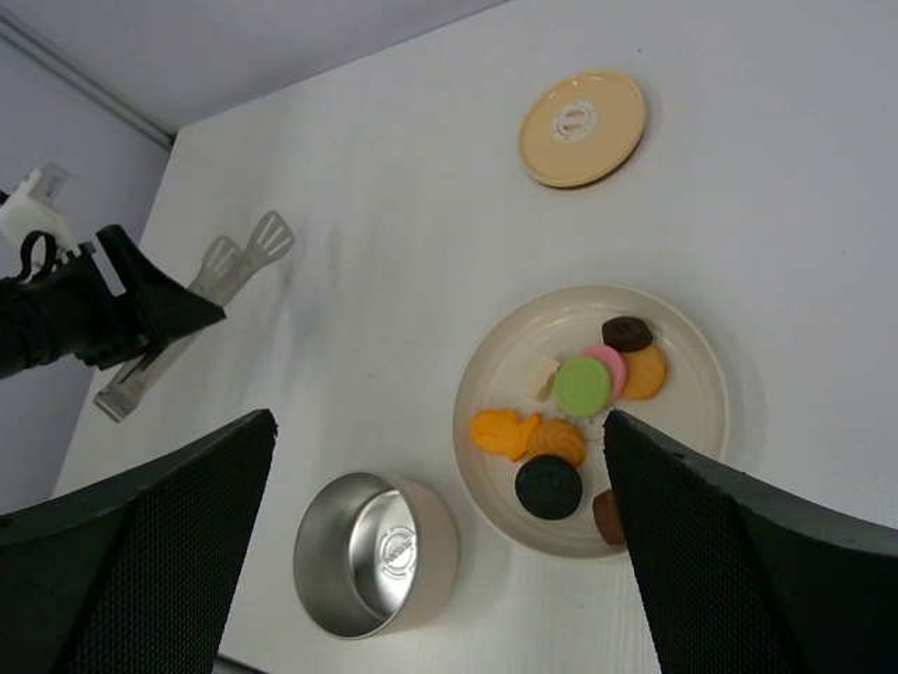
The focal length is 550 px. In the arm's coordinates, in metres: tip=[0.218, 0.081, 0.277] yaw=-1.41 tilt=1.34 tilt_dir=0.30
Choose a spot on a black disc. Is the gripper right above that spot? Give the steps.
Black disc: pixel (547, 483)
Spot straight below the gripper: (642, 519)
Error right in the picture: about -0.057 m
Error up in the picture: about 0.025 m
Picture right, in the arm's axes = (cos(yaw), sin(yaw)) = (cos(-1.41), sin(-1.41)) = (0.160, -0.987)
Picture up, in the arm's axes = (-sin(yaw), cos(yaw)) = (0.987, 0.160)
Move = error right * picture right + error up * picture up = -0.057 * (0.160, -0.987) + 0.025 * (0.987, 0.160) = (0.016, 0.060) m
Goal = tip + move = (0.218, 0.081) + (0.016, 0.060) = (0.234, 0.141) m
Length of the move = sqrt(0.016^2 + 0.060^2) = 0.062 m
Lined up (within 0.02 m)? 0.062 >= 0.02, so no
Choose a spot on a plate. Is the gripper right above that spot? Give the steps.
Plate: pixel (581, 129)
Spot straight below the gripper: (642, 519)
Error right in the picture: about -0.002 m
Error up in the picture: about 0.332 m
Picture right, in the arm's axes = (cos(yaw), sin(yaw)) = (cos(-1.41), sin(-1.41)) = (0.160, -0.987)
Picture up, in the arm's axes = (-sin(yaw), cos(yaw)) = (0.987, 0.160)
Move = error right * picture right + error up * picture up = -0.002 * (0.160, -0.987) + 0.332 * (0.987, 0.160) = (0.327, 0.055) m
Goal = tip + move = (0.218, 0.081) + (0.327, 0.055) = (0.545, 0.136) m
Length of the move = sqrt(0.327^2 + 0.055^2) = 0.332 m
Lined up (within 0.02 m)? 0.332 >= 0.02, so no
